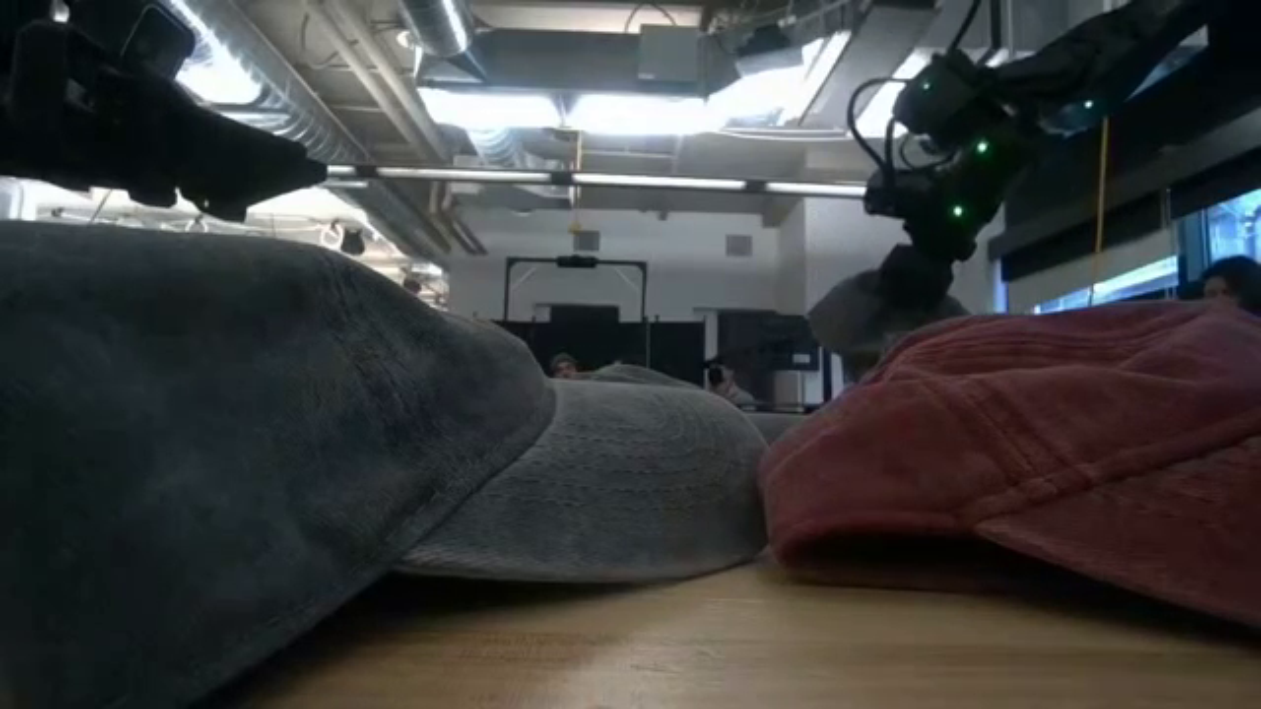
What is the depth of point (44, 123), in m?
0.281
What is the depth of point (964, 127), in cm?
57.0
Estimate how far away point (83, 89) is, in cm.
31.5
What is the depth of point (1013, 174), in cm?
54.2
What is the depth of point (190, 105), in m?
0.340
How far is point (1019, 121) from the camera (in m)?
0.528
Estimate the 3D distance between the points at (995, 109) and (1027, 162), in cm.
5.8
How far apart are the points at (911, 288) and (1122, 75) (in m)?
0.215
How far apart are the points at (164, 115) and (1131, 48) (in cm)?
63.5
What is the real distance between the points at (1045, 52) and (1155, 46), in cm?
7.1
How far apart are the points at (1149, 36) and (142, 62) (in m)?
0.670
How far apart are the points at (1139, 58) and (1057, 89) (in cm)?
5.7
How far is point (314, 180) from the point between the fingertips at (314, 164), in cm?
1.8
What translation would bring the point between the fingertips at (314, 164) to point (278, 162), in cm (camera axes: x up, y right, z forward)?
-0.6, -0.8, -2.4
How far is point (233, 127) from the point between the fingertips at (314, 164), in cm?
4.5
